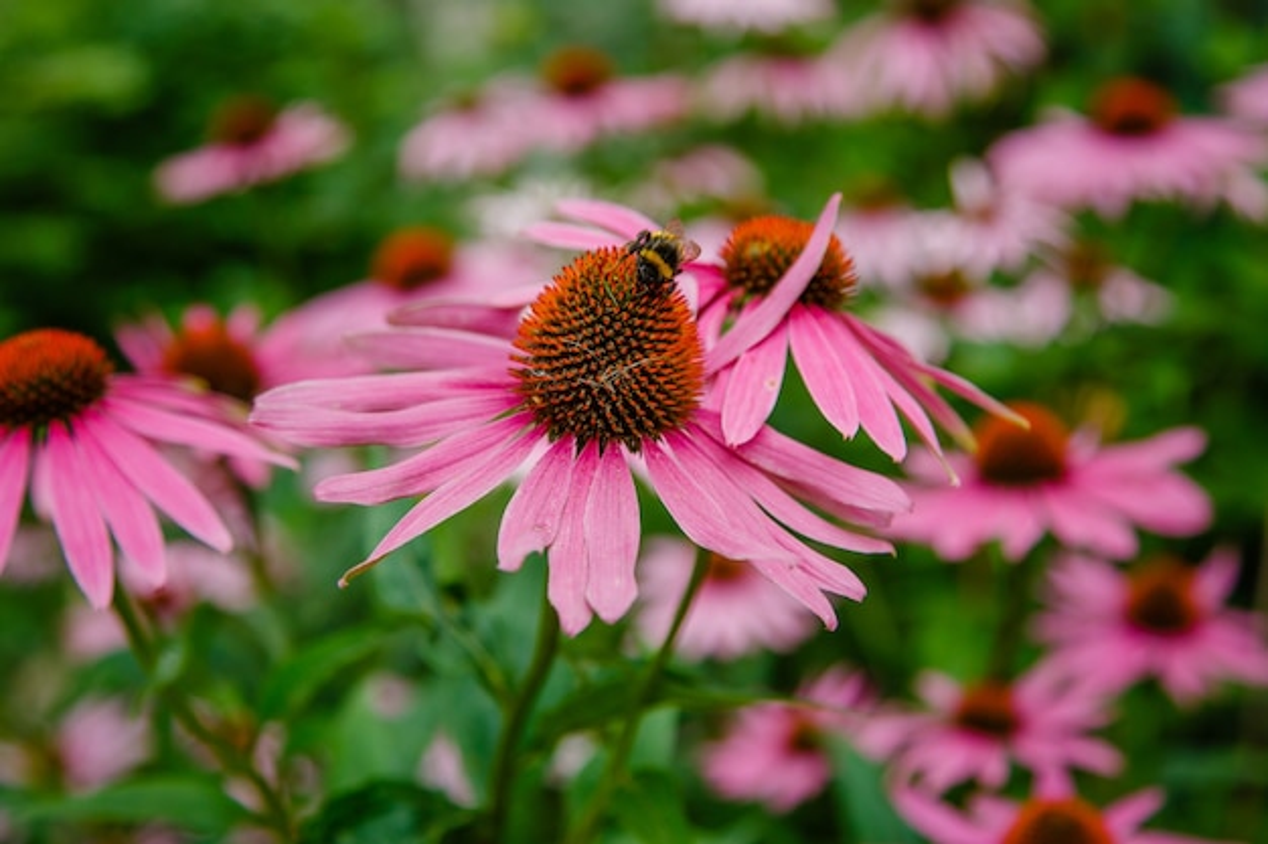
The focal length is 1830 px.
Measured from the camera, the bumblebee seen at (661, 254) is 12.5in away.
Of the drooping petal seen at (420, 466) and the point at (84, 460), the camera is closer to the drooping petal seen at (420, 466).
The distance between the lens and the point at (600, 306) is 12.5in.
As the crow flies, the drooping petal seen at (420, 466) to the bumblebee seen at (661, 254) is 2.2in.
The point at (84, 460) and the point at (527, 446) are 3.9in apart.
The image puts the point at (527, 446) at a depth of 12.1in.
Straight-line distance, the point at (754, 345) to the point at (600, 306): 1.1in.
